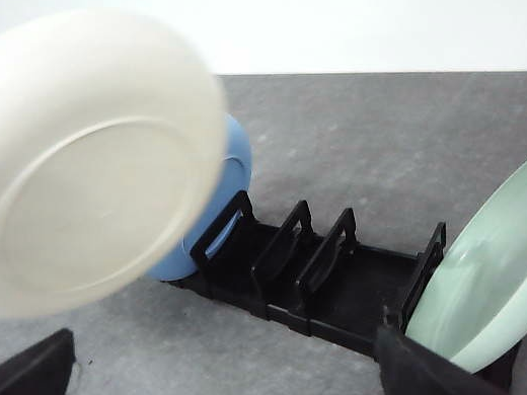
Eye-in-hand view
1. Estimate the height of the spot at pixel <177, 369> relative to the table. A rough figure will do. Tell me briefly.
Measured up from the table, the spot at pixel <177, 369> is at 0 cm.
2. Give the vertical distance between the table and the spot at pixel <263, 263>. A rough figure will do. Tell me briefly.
Relative to the table, the height of the spot at pixel <263, 263> is 6 cm.
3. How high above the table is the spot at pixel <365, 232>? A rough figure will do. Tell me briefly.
Measured up from the table, the spot at pixel <365, 232> is at 0 cm.
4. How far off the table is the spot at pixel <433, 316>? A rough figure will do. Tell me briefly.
Measured up from the table, the spot at pixel <433, 316> is at 2 cm.
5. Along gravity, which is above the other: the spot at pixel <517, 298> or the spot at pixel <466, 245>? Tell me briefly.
The one that's higher is the spot at pixel <517, 298>.
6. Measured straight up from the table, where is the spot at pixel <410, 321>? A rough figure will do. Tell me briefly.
The spot at pixel <410, 321> is 2 cm above the table.
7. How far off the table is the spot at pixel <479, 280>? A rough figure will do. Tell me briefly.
The spot at pixel <479, 280> is 3 cm above the table.
